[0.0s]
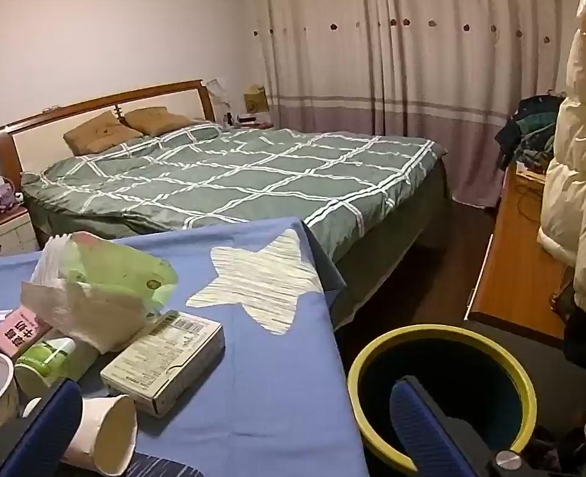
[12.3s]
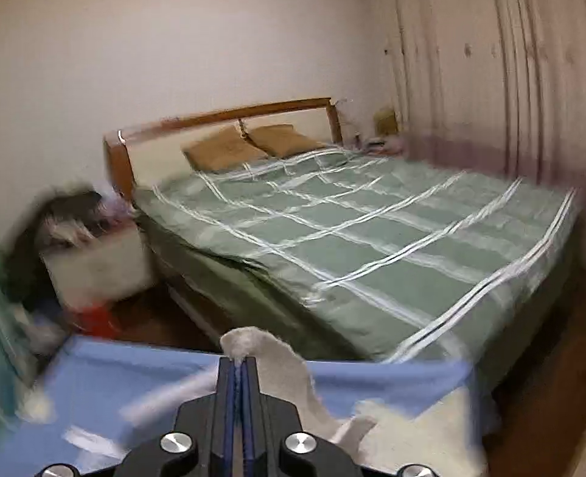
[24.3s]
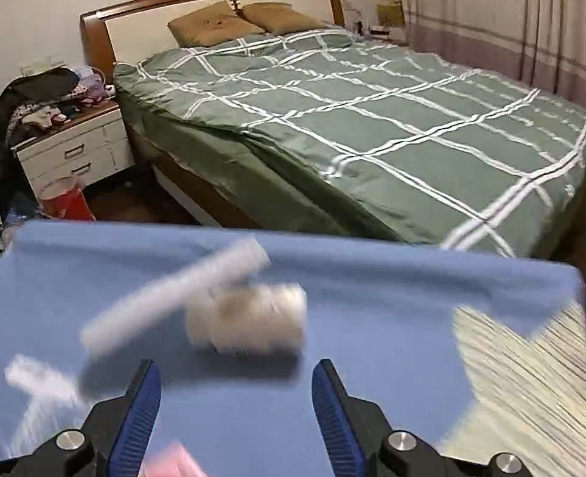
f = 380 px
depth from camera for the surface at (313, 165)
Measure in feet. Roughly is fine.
Measured from the camera, the surface at (313, 165) is 3 feet away.

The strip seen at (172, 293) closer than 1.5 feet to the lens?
Yep

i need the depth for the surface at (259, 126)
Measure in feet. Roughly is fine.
Along the camera's viewing axis, the surface at (259, 126) is 3 feet out.

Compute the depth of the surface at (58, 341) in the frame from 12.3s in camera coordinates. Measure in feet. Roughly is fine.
Along the camera's viewing axis, the surface at (58, 341) in the frame from 12.3s is 6 feet out.

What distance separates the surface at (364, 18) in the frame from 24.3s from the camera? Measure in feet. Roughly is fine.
The camera is separated from the surface at (364, 18) in the frame from 24.3s by 9 feet.

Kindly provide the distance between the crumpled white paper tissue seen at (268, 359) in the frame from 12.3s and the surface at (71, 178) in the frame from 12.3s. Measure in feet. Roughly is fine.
From the crumpled white paper tissue seen at (268, 359) in the frame from 12.3s to the surface at (71, 178) in the frame from 12.3s it is 8 feet.

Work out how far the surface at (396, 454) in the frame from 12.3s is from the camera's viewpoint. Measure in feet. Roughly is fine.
The z-distance from the camera to the surface at (396, 454) in the frame from 12.3s is 1 foot.

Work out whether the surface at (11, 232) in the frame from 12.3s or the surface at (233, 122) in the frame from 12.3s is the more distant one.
Of the surface at (11, 232) in the frame from 12.3s and the surface at (233, 122) in the frame from 12.3s, the camera is farther from the surface at (233, 122) in the frame from 12.3s.

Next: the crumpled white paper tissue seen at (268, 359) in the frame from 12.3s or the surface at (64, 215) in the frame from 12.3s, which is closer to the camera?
Of the two, the crumpled white paper tissue seen at (268, 359) in the frame from 12.3s and the surface at (64, 215) in the frame from 12.3s, the one nearest the camera is the crumpled white paper tissue seen at (268, 359) in the frame from 12.3s.

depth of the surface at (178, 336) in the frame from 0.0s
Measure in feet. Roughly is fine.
In camera coordinates, the surface at (178, 336) in the frame from 0.0s has a depth of 1 foot.

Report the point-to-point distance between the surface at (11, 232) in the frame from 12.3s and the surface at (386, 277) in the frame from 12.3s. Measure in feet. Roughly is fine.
The distance of the surface at (11, 232) in the frame from 12.3s from the surface at (386, 277) in the frame from 12.3s is about 7 feet.

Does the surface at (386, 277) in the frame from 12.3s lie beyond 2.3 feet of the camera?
Yep

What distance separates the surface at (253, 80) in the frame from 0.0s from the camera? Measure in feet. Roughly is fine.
The z-distance from the camera to the surface at (253, 80) in the frame from 0.0s is 12 feet.

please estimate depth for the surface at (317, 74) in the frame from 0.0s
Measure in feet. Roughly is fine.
The distance between the lens and the surface at (317, 74) in the frame from 0.0s is 10 feet.

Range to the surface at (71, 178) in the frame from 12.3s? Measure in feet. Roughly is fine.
The estimated depth of the surface at (71, 178) in the frame from 12.3s from the camera is 7 feet.

